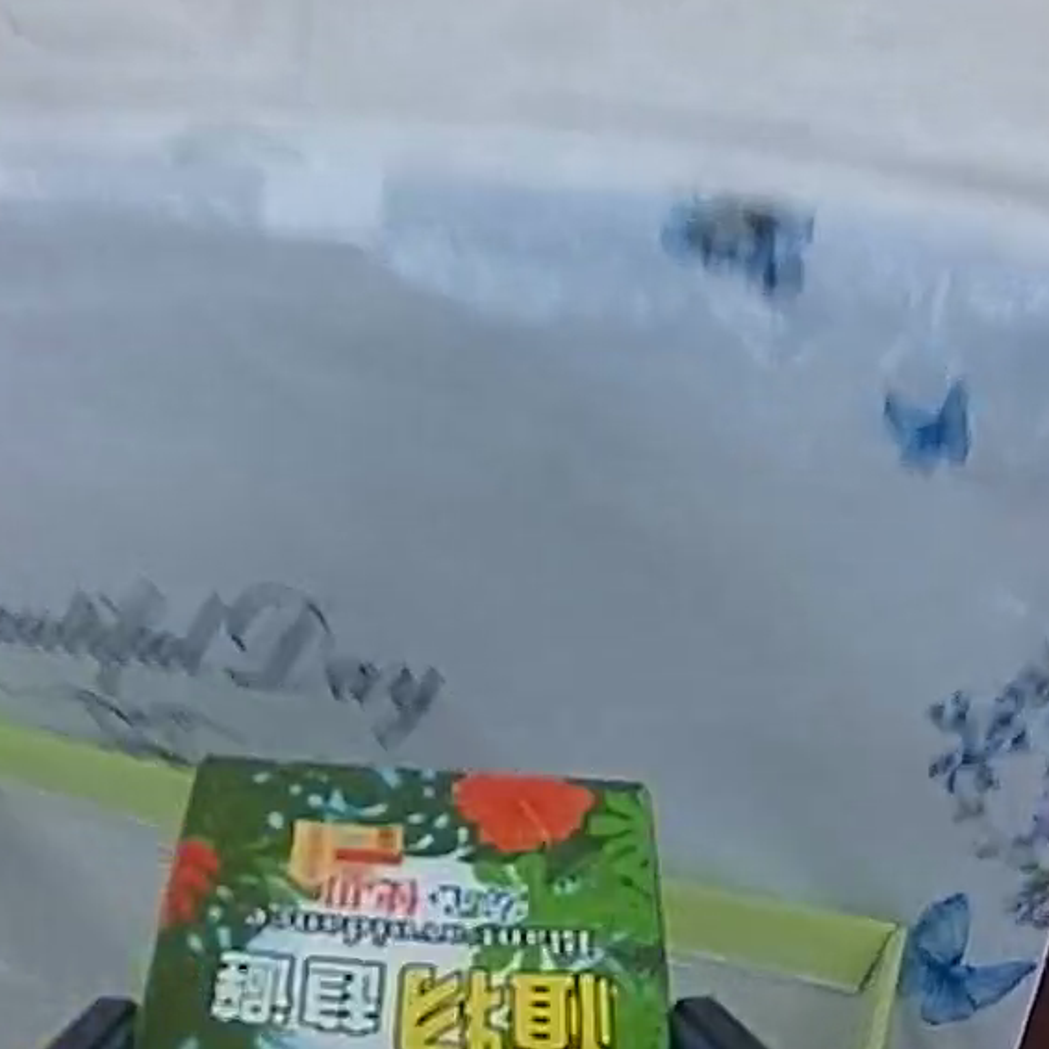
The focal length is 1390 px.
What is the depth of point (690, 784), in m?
0.311
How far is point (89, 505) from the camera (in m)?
0.342
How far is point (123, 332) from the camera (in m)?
0.320
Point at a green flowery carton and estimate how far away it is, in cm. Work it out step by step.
Location: (410, 1001)
Opposite edges: (146, 994), (668, 1024)
Size in pixels = √((668 - 146)² + (1024 - 994)²) = 523 px
Physical size ≈ 5.1 cm
Distance = focal length · physical size / size in pixels = 1390 · 5.1 / 523 = 13.6 cm
